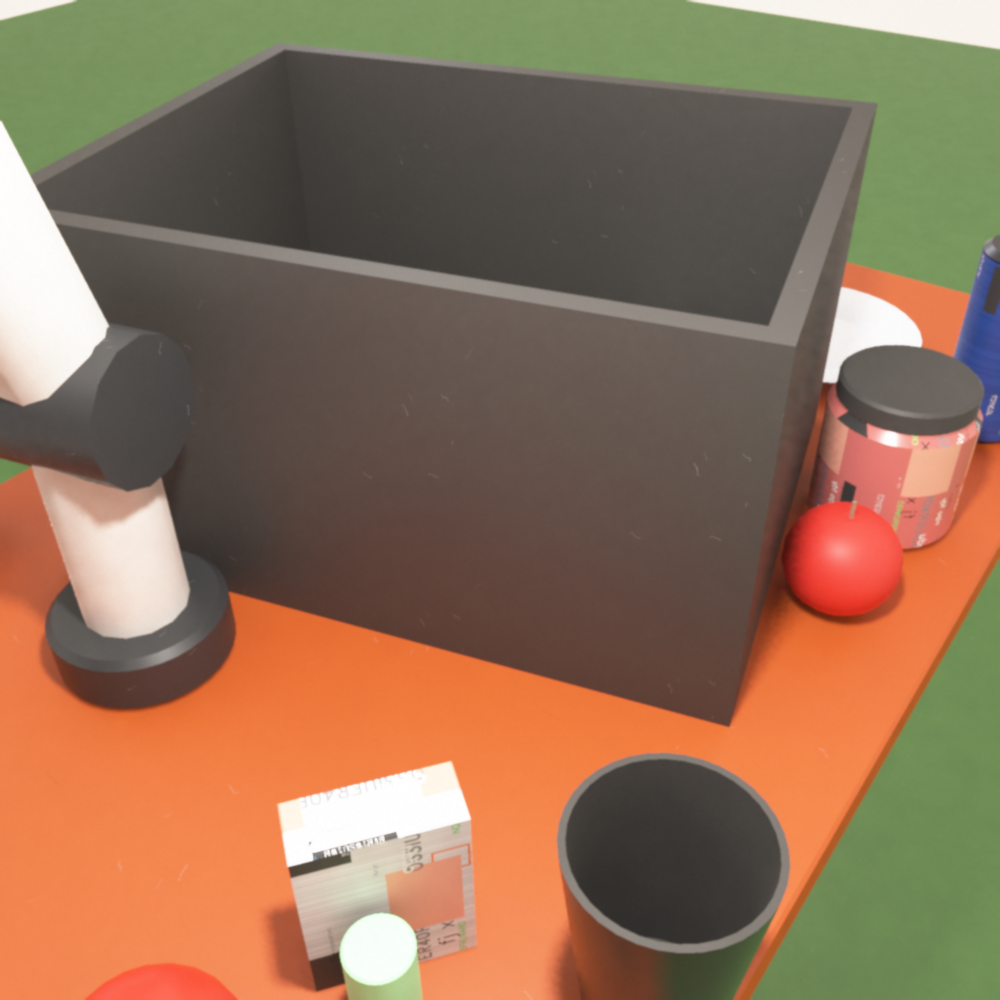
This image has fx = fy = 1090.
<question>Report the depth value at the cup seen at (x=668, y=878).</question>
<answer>438 mm.</answer>
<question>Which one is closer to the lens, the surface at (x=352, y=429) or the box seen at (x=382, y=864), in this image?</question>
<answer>The box seen at (x=382, y=864).</answer>
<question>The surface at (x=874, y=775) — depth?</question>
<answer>555 mm.</answer>
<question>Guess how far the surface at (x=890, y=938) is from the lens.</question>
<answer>1365 mm.</answer>
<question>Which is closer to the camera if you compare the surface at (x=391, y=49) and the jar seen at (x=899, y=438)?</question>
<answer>The jar seen at (x=899, y=438).</answer>
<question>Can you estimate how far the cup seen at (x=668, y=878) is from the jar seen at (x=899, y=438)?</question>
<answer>296 mm.</answer>
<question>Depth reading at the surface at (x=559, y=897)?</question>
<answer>478 mm.</answer>
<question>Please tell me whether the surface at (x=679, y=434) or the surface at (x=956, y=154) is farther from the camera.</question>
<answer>The surface at (x=956, y=154).</answer>
